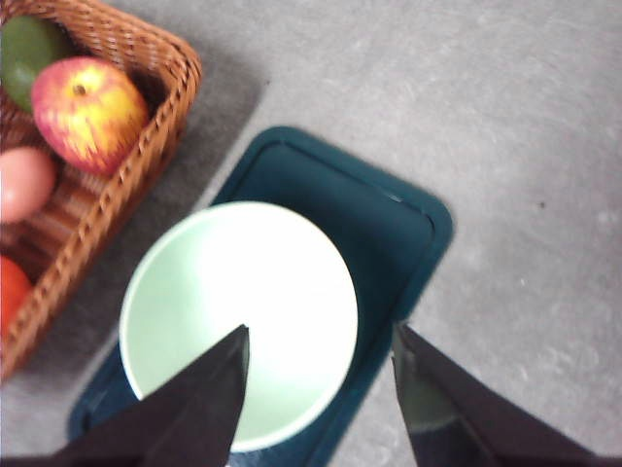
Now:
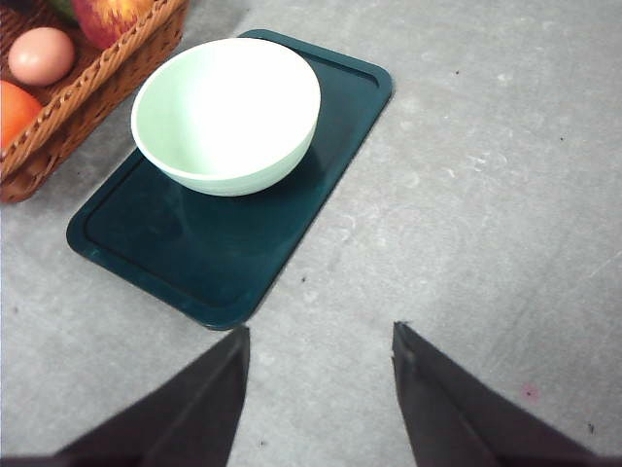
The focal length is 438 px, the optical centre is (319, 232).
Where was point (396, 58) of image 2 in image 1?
[459, 176]
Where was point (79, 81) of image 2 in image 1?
[55, 269]
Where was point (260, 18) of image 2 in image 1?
[283, 99]
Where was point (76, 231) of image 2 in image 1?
[76, 425]
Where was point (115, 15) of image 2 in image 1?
[93, 149]
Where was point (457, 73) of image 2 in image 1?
[542, 206]
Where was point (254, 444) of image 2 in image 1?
out of view
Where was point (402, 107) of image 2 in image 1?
[465, 259]
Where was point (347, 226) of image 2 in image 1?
[388, 443]
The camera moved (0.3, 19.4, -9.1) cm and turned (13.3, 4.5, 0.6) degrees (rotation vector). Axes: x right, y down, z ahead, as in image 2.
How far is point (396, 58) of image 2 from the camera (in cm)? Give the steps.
Match in image 1: (459, 176)
Lens distortion: small
With the camera's turn undone = (459, 176) rotated by (-13.3, -4.5, -0.6) degrees = (421, 277)
Parallax in y = 277 - 58 = 219 px
Pixels from centre = 277 - 232 = 45 px
Depth = (focal length * move down - pixels from centre * move ahead) / parallax = (438 * 19.4 - 45 * (-9.1)) / 219 = (8497.2 - (-409.5)) / 219 = 8906.7 / 219 = 40.7 cm
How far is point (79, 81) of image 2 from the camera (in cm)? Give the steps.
Match in image 1: (55, 269)
Lens distortion: small
With the camera's turn undone = (55, 269) rotated by (-13.3, -4.5, -0.6) degrees = (-9, 384)
Parallax in y = 384 - 81 = 303 px
Pixels from centre = 384 - 232 = 152 px
Depth = (focal length * move down - pixels from centre * move ahead) / parallax = (438 * 19.4 - 152 * (-9.1)) / 303 = (8497.2 - (-1383.2)) / 303 = 9880.4 / 303 = 32.6 cm
